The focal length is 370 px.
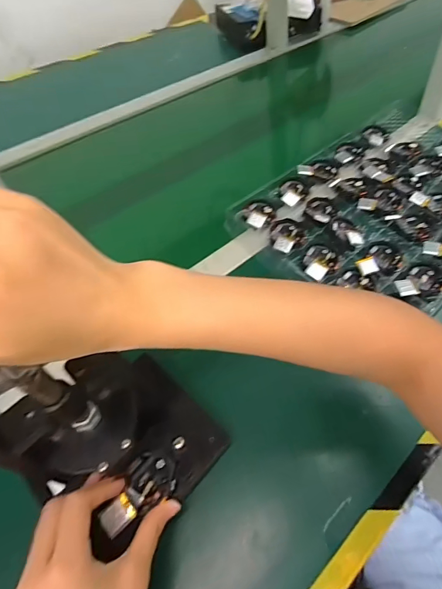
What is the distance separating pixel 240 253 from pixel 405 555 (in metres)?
0.400

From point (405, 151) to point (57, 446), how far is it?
1.940 feet

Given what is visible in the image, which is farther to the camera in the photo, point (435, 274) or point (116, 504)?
point (435, 274)

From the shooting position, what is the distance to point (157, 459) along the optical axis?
359 mm

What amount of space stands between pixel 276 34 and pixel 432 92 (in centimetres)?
43.8

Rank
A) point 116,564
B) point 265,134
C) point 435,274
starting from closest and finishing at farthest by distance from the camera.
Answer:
point 116,564, point 435,274, point 265,134

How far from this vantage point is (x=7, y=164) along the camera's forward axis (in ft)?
2.168

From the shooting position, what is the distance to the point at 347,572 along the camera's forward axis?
31.4 centimetres

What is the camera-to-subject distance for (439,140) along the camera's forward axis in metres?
0.560

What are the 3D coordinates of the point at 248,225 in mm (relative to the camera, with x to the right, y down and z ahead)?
(42, -101, 503)

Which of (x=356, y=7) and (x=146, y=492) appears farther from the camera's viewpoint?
(x=356, y=7)

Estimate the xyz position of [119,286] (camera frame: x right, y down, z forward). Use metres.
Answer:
(-0.050, -0.007, 0.199)

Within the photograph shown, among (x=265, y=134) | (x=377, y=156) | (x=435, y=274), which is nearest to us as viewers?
(x=435, y=274)

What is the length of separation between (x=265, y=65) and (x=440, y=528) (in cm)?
98.8

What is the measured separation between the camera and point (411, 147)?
0.546 metres

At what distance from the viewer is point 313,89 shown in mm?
987

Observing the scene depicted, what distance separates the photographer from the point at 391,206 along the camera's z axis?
1.586 feet

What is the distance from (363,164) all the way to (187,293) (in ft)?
1.522

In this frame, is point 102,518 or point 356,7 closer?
point 102,518

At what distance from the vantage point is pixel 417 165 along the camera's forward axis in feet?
1.752

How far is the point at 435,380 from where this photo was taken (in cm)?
23.5

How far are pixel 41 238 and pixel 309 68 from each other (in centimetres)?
103.7

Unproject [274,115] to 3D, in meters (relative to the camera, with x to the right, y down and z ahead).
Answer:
(0.157, -0.529, 0.986)
